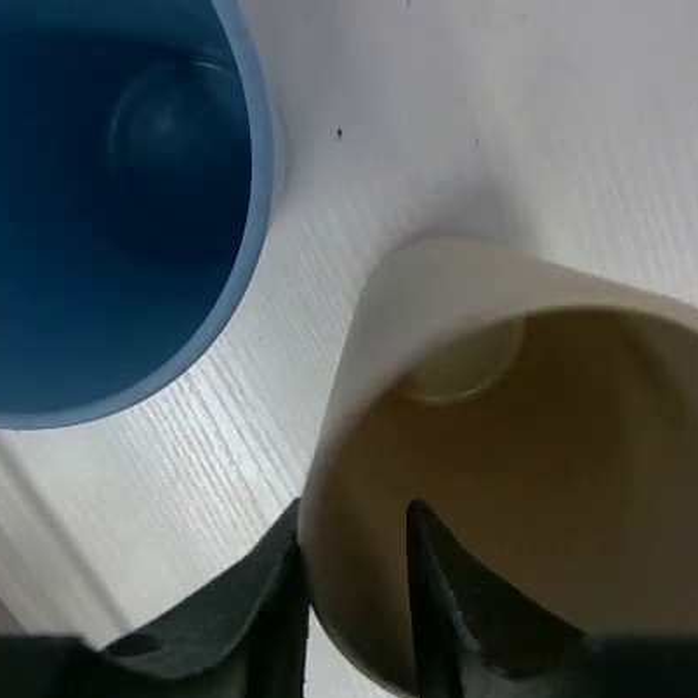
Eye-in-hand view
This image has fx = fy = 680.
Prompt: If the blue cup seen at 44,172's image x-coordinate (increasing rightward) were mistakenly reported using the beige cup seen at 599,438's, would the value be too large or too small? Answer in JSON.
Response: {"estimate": "too large"}

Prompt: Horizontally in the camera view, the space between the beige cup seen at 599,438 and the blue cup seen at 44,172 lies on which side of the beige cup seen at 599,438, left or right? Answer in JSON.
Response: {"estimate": "left"}

